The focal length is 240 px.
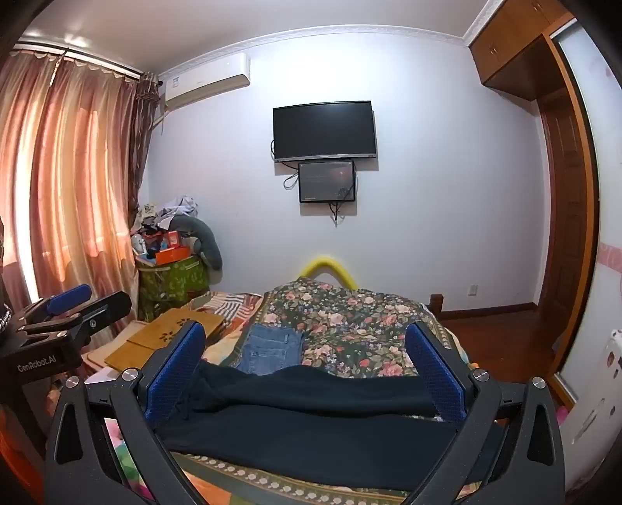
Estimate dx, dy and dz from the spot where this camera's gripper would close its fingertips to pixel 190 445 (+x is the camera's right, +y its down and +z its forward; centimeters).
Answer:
(-20.5, 29.4, 16.0)

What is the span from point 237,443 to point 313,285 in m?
0.804

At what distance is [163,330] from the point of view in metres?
0.853

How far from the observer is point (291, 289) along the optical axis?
3.432ft

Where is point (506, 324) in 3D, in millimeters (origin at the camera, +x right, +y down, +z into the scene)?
(1683, 558, 1421)

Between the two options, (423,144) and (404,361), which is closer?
(404,361)

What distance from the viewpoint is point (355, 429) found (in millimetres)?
346

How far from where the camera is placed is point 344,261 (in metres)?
1.751

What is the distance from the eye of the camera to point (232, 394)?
0.449m

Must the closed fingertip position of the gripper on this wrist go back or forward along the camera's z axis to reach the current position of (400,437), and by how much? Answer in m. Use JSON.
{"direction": "forward", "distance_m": 0.184}

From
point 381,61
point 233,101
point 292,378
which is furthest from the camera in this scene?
point 233,101

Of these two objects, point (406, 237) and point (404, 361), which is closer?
point (404, 361)

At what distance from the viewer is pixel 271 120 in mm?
1573

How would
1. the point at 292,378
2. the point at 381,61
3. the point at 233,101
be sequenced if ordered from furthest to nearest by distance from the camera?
the point at 233,101
the point at 381,61
the point at 292,378

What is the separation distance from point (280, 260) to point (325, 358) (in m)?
1.282

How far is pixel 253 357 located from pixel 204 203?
150.9 centimetres

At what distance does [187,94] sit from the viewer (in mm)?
1501

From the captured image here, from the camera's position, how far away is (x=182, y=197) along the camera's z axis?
1749 mm

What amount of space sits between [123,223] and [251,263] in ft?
3.690

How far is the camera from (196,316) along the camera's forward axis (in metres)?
1.004

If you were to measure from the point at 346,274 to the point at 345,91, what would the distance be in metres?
1.376

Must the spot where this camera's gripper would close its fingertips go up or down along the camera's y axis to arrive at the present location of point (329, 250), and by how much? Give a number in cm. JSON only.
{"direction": "up", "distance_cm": 9.5}

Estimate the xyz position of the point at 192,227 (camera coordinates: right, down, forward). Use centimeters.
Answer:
(-86.3, -23.2, 167.4)

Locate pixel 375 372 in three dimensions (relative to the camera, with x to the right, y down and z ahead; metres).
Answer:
(0.176, 0.287, 0.538)

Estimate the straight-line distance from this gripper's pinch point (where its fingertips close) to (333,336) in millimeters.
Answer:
671

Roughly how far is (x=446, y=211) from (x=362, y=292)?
1.064 m

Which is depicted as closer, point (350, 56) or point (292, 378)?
point (292, 378)
